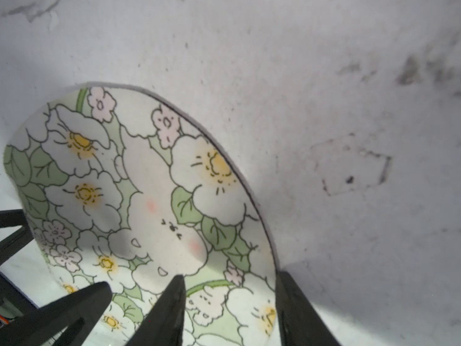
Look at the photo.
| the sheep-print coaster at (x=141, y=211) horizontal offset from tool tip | Left 0.047 meters. |
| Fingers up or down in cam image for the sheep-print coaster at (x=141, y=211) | Up. |
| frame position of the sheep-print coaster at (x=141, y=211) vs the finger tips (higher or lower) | Higher. |
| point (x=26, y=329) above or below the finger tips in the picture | Below. |
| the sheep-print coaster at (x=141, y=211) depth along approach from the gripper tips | 0.026 meters. |
